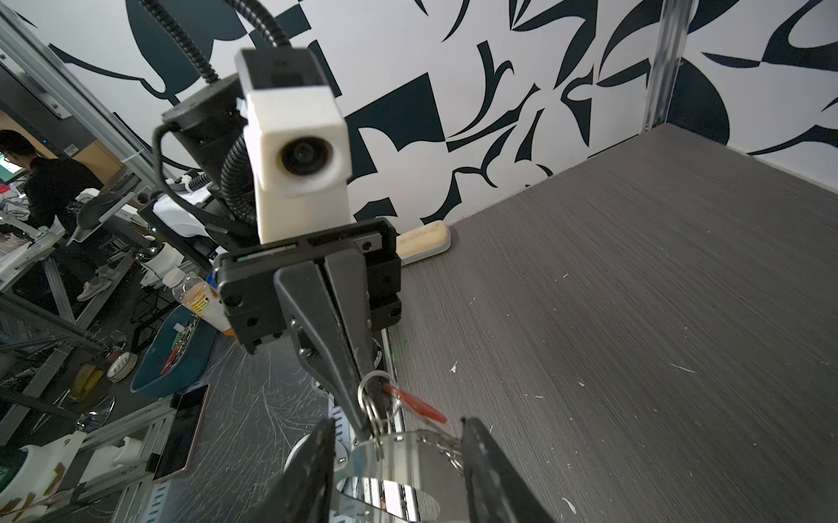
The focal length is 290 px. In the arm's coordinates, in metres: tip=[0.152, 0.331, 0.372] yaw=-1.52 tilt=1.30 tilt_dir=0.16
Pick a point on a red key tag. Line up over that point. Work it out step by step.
Red key tag: at (411, 404)
Going straight down, the gripper lands: below the picture
Gap right in the picture ~ -0.003 m
Gap up in the picture ~ 0.019 m
Picture right, in the arm's axes = (cos(yaw), sin(yaw)) = (cos(-1.52), sin(-1.52)) = (0.051, -0.999)
Picture up, in the arm's axes = (-sin(yaw), cos(yaw)) = (0.999, 0.051)
Move = gap right * picture right + gap up * picture up = -0.003 * (0.051, -0.999) + 0.019 * (0.999, 0.051) = (0.019, 0.004) m
New position = tip + move = (0.152, 0.331) + (0.019, 0.004) = (0.171, 0.335) m
Distance to move = sqrt(0.019**2 + 0.004**2) = 0.019 m
Lined up before the move (within 0.02 m)? 0.019 < 0.02, so yes
